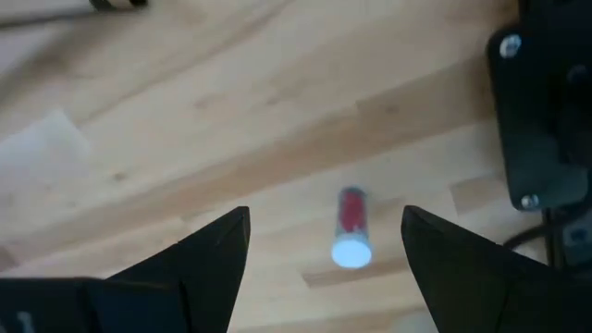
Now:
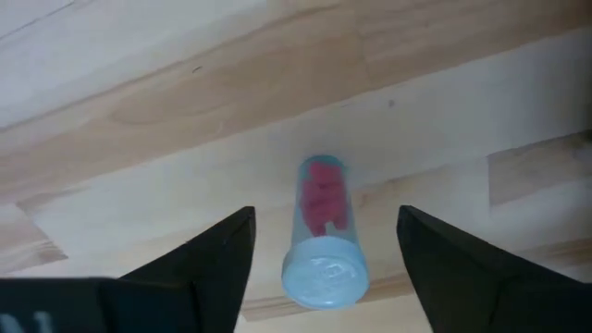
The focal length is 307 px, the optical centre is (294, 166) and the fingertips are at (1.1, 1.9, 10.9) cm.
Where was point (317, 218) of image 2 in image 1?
[348, 222]
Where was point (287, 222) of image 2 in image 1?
[333, 226]
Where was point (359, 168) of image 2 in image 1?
[374, 193]
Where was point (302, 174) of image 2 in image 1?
[339, 197]
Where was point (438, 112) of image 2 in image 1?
[416, 162]
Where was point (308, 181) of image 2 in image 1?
[343, 204]
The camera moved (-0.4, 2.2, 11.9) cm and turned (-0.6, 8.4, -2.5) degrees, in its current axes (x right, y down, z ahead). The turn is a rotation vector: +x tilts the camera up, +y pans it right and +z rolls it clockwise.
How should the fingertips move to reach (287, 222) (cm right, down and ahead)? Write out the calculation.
Match in image 1: (333, 226)
Lens distortion: small
Corrected for the turn = (333, 226) rotated by (0.6, -8.4, 2.5) degrees = (285, 223)
Shift in x = 285 - 287 = -2 px, too small to triangulate
Depth: about 17.3 cm
Right of the camera = (x - centre x) * depth / focal length = (287 - 294) * 17.3 / 307 = -0.4 cm
Down from the camera = (y - centre y) * depth / focal length = (222 - 166) * 17.3 / 307 = 3.2 cm
Offset = (right, down, depth) - fingertips = (-0.4, 3.2, 17.3) - (1.1, 1.9, 10.9) = (-1.5, 1.3, 6.4) cm
Between the fingers? no
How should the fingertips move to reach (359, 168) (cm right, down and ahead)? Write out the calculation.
Match in image 1: (374, 193)
Lens distortion: small
Corrected for the turn = (374, 193) rotated by (0.6, -8.4, 2.5) degrees = (326, 191)
Shift in x = 326 - 359 = -33 px
Pixels from centre = 326 - 294 = 32 px
Depth = (focal length * move right - pixels from centre * move ahead) / shift = (307 * (-0.4) - 32 * 11.9) / (-33) = (-122.8 - 380.8) / (-33) = -503.6 / (-33) = 15.3 cm
Right of the camera = (x - centre x) * depth / focal length = (359 - 294) * 15.3 / 307 = 3.2 cm
Down from the camera = (y - centre y) * depth / focal length = (168 - 166) * 15.3 / 307 = 0.1 cm
Offset = (right, down, depth) - fingertips = (3.2, 0.1, 15.3) - (1.1, 1.9, 10.9) = (2.1, -1.8, 4.4) cm
Between the fingers? no
